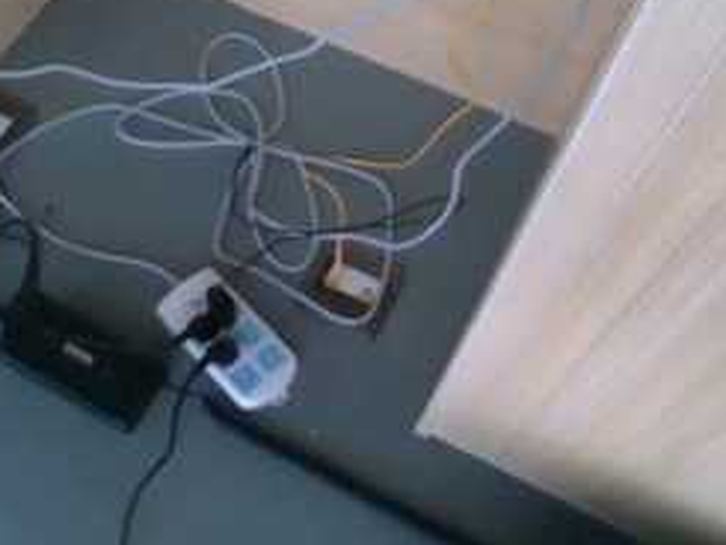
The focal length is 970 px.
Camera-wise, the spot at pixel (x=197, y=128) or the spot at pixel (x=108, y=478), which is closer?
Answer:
spot at pixel (x=108, y=478)
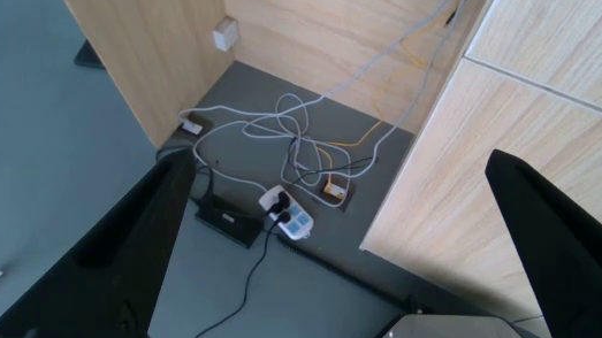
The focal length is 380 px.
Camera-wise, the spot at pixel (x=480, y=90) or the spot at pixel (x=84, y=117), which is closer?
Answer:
spot at pixel (x=480, y=90)
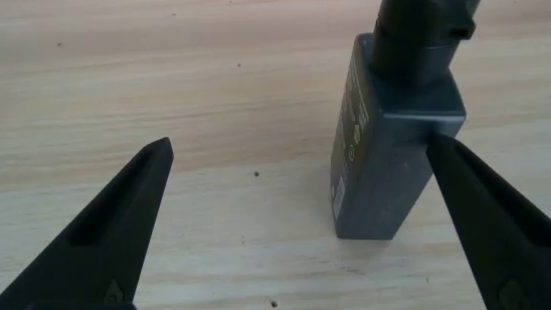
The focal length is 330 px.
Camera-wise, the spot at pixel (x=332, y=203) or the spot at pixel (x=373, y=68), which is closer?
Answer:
spot at pixel (x=373, y=68)
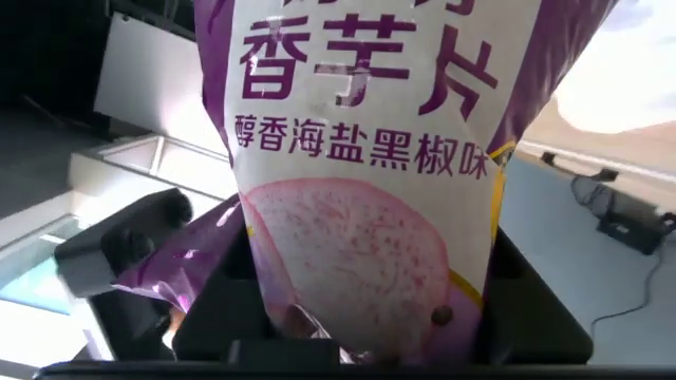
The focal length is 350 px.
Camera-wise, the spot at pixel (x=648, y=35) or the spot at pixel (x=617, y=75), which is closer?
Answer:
spot at pixel (x=648, y=35)
